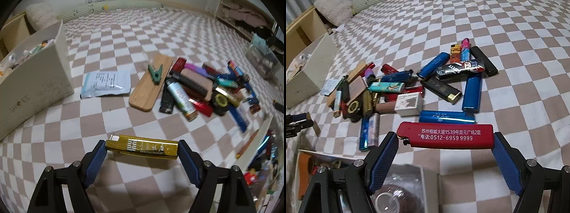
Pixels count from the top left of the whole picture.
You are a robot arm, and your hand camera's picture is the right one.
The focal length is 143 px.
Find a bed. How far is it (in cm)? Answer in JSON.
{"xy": [548, 98], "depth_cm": 17.5}
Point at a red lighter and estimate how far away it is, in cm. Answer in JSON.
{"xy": [446, 135], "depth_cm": 10.8}
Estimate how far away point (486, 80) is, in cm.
22.7
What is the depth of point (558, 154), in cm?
12.8
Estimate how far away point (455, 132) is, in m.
0.110
